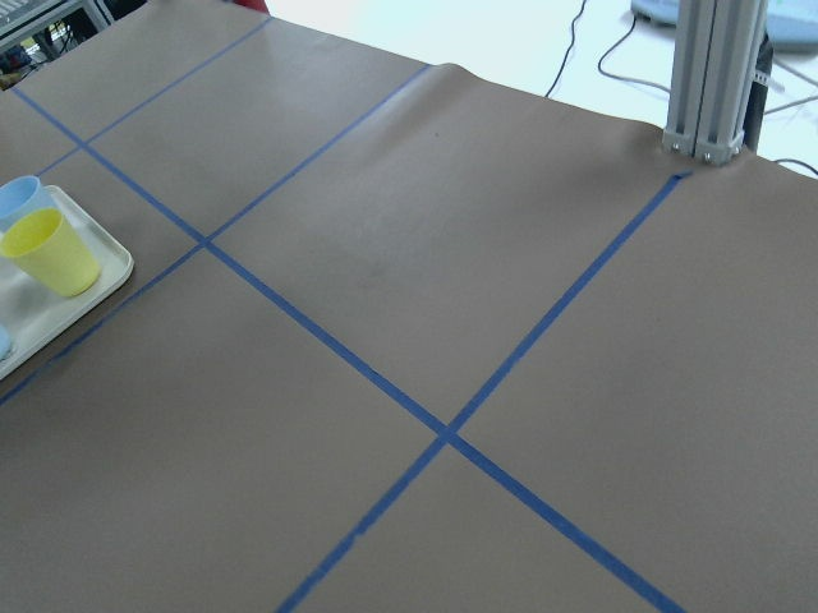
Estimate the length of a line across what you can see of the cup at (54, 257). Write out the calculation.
Actual span ≈ 10.6 cm
Edge pixels: (17, 220), (86, 289)
Span in pixels = √((86 - 17)² + (289 - 220)²) = 98 px
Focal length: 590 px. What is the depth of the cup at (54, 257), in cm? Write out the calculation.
Distance = focal length × actual span / span in pixels = 590 × 10.6 / 98 = 63.8 cm
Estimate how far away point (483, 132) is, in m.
0.702
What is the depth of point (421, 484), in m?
0.450
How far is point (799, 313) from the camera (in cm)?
46.0
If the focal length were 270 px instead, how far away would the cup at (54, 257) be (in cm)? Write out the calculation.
Distance = focal length × actual span / span in pixels = 270 × 10.6 / 98 = 29.2 cm
